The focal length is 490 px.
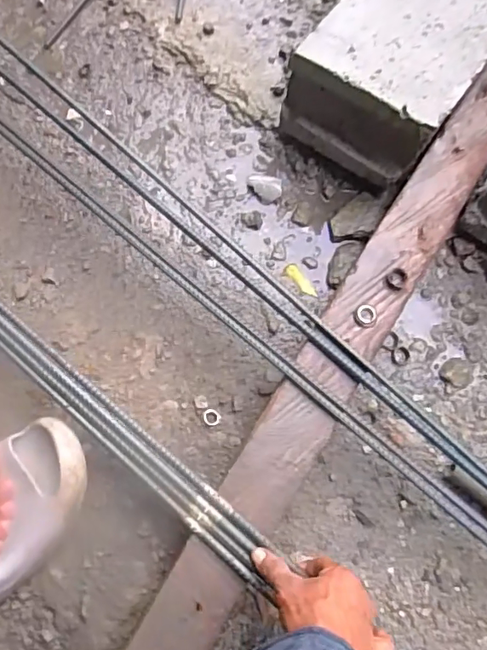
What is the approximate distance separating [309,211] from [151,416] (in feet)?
1.185

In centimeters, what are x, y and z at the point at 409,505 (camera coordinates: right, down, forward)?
(19.2, 21.5, 60.4)

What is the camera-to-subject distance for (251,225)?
0.708 m

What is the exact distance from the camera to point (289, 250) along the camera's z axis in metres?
0.702

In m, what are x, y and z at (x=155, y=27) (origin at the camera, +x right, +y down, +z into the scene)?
(-0.144, -0.468, 0.788)

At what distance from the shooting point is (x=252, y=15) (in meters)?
0.815

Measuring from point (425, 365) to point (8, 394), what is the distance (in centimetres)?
52.9

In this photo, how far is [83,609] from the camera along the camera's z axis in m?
0.490

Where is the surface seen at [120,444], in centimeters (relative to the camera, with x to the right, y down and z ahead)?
(-13.4, 12.9, 51.5)

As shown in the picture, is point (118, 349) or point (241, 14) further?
point (241, 14)

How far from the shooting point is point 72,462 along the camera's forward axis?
502mm

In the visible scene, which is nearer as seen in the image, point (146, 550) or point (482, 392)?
point (146, 550)

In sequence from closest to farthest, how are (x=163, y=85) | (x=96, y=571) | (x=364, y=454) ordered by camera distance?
(x=96, y=571)
(x=364, y=454)
(x=163, y=85)

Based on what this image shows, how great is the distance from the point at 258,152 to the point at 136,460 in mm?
475

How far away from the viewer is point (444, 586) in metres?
0.579

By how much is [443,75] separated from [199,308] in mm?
400

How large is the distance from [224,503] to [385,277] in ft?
1.074

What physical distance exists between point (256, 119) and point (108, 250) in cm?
29.7

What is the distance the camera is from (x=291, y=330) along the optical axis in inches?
26.10

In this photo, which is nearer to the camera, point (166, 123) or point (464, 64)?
point (464, 64)

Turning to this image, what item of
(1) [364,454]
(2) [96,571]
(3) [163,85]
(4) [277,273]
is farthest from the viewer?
(3) [163,85]

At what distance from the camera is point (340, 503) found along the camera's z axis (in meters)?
0.598

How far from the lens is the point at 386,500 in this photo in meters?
0.605
